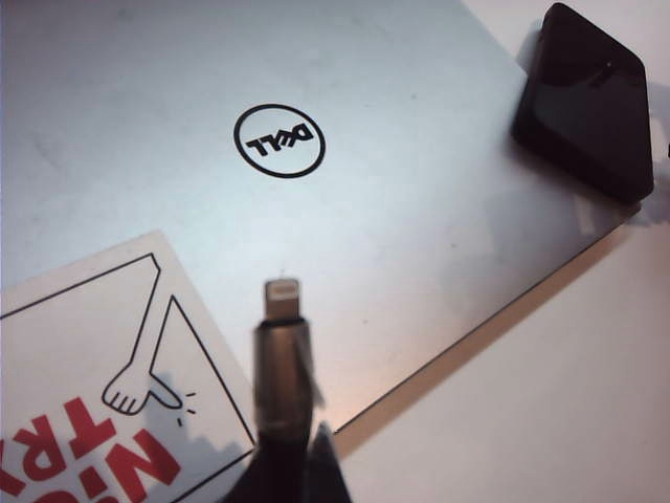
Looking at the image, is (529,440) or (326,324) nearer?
(326,324)

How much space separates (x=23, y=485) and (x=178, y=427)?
1.68 inches

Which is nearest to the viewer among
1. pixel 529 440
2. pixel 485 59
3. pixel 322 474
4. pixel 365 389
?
pixel 322 474

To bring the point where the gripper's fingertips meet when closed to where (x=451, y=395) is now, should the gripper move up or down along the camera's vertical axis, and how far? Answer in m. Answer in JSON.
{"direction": "down", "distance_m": 0.022}

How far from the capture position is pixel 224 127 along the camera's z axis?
0.205 m

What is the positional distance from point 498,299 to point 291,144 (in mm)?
113

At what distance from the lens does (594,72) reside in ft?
0.970

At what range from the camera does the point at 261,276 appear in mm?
179

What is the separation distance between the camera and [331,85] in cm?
23.3

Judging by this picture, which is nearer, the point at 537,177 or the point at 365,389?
the point at 365,389

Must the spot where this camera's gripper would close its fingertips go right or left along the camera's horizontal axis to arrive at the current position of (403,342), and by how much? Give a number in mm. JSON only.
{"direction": "right", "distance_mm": 32}

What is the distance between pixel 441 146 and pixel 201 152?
11.5 centimetres

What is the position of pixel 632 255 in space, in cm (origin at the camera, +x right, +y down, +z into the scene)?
(16.0, 0.1, 26.5)

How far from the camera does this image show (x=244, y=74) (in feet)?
0.725

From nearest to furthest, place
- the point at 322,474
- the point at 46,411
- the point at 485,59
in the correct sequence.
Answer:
the point at 322,474 < the point at 46,411 < the point at 485,59

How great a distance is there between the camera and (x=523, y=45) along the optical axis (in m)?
0.325

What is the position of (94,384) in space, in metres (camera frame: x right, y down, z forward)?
(-0.077, 0.041, 0.148)

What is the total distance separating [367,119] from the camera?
230 mm

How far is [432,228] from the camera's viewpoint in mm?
212

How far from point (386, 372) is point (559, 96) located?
18.6cm

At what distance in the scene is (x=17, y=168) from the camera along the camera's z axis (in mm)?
172

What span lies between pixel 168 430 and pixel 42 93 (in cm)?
14.0

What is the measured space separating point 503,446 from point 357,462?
63 millimetres

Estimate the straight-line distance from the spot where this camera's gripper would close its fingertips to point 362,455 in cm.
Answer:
9.4

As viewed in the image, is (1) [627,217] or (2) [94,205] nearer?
(2) [94,205]

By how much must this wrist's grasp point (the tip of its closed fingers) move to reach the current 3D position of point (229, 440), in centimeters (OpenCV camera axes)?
(-2.7, 2.2, 5.7)

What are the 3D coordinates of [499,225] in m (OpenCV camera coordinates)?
(0.073, -0.013, 0.223)
